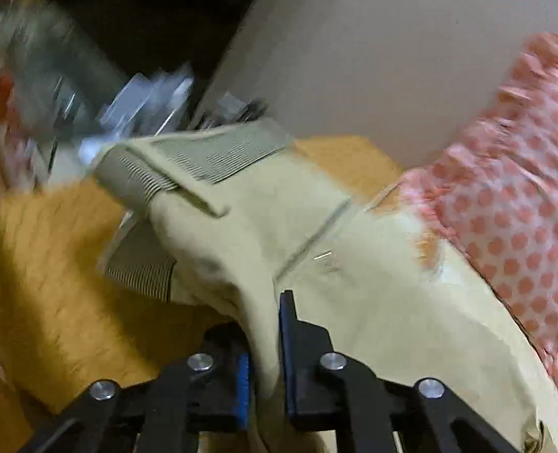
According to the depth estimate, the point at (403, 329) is 177 millimeters from the camera.
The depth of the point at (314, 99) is 656 millimeters.
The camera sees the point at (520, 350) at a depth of 340 millimeters.
